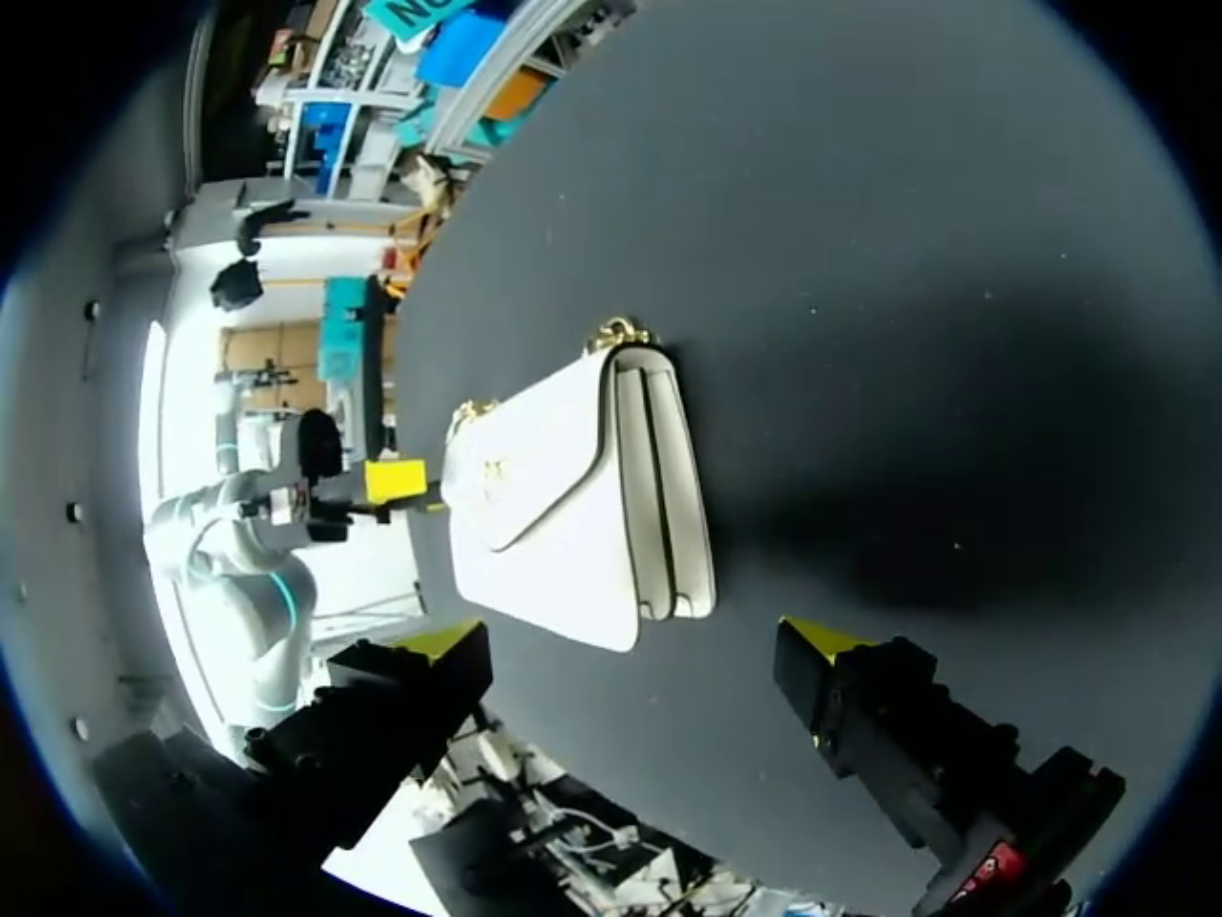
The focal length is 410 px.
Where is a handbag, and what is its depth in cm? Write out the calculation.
Pixel: (573, 499)
Edges: (550, 376), (598, 647)
Span in pixels = sqrt((598 - 550)^2 + (647 - 376)^2) = 275 px
True span ≈ 13.1 cm
Depth = focal length * true span / span in pixels = 410 * 13.1 / 275 = 19.5 cm
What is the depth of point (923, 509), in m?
0.119
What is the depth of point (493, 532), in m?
0.223
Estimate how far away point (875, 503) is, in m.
0.133
